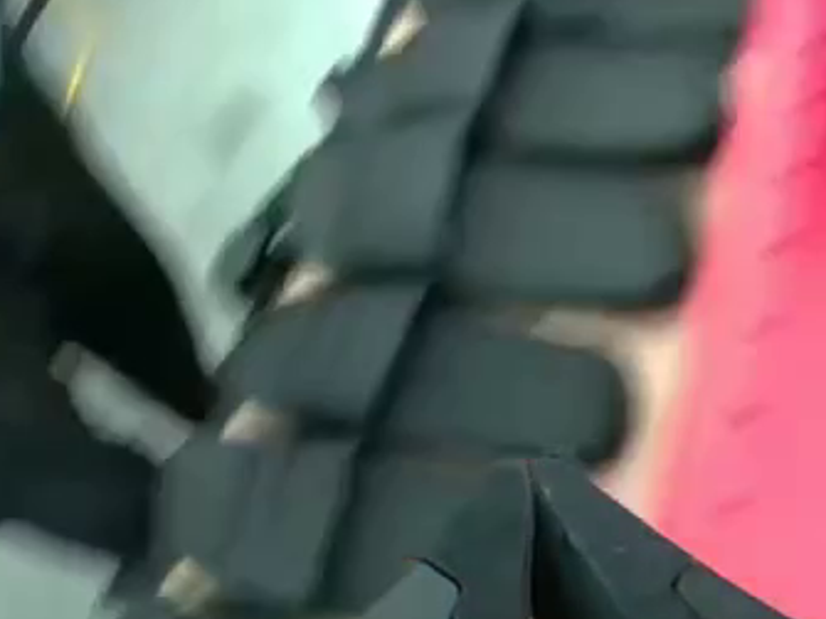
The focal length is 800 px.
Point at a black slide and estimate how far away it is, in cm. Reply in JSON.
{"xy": [383, 366], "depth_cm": 44.6}
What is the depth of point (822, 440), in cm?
42.7
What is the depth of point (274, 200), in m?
0.57
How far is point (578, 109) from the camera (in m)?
0.53
